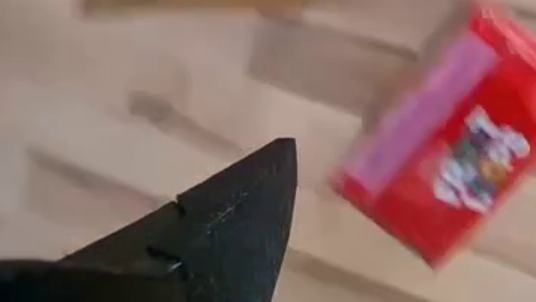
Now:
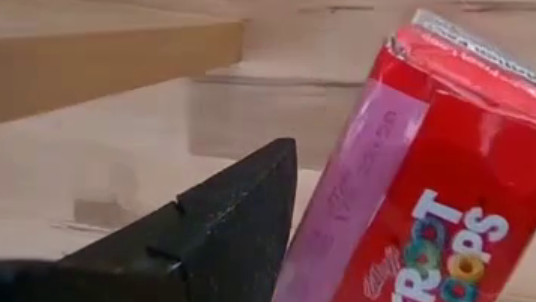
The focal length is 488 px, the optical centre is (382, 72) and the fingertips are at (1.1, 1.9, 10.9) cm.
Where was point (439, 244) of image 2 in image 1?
[480, 151]
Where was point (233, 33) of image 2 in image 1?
out of view
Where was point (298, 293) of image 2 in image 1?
[373, 162]
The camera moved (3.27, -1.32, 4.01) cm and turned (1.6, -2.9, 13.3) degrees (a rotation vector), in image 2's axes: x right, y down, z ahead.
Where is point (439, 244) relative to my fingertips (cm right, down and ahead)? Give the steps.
Same point in image 1: (480, 151)
Lens distortion: small
Corrected for the turn = (480, 151) rotated by (-1.6, 2.9, -13.3) degrees = (524, 138)
Shift in y = 138 - 244 = -106 px
Pixels from centre = 138 - 72 = 66 px
Depth = (focal length * move down - pixels from centre * move ahead) / shift = (488 * (-1.32) - 66 * 4.01) / (-106) = (-644.16 - 264.66) / (-106) = -908.82 / (-106) = 8.6 cm
Right of the camera = (x - centre x) * depth / focal length = (439 - 382) * 8.6 / 488 = 1.0 cm
Down from the camera = (y - centre y) * depth / focal length = (244 - 72) * 8.6 / 488 = 3.0 cm
From the fingertips = (right, down, depth) - fingertips = (1.0, 3.0, 8.6) - (1.1, 1.9, 10.9) = (-0.1, 1.1, -2.3) cm
Between the fingers? maybe
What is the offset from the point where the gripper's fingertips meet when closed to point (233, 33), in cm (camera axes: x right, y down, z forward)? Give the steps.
Same point in image 1: out of view, so can't triangulate
Depth ≈ 21.5 cm
Right of the camera = (x - centre x) * depth / focal length = (233 - 382) * 21.5 / 488 = -6.6 cm
Down from the camera = (y - centre y) * depth / focal length = (33 - 72) * 21.5 / 488 = -1.7 cm
From the fingertips = (right, down, depth) - fingertips = (-6.6, -1.7, 21.5) - (1.1, 1.9, 10.9) = (-7.7, -3.6, 10.6) cm
Between the fingers? no
